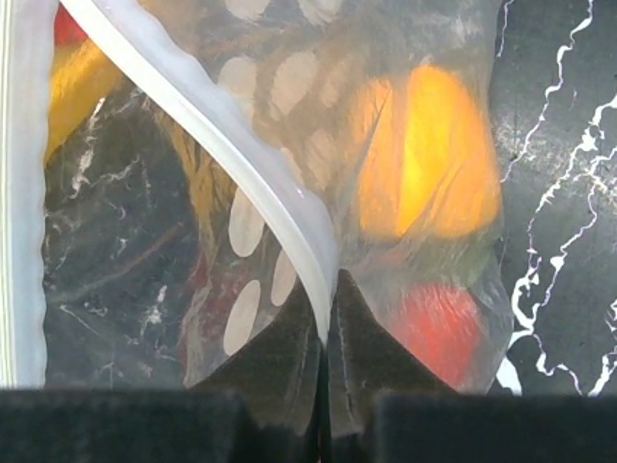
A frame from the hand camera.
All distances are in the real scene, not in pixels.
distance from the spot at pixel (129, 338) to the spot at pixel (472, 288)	0.23 m
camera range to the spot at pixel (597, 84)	0.34 m
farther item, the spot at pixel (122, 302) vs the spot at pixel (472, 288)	The spot at pixel (122, 302)
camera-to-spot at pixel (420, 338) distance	0.30 m
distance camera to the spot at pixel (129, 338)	0.42 m
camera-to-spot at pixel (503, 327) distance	0.36 m
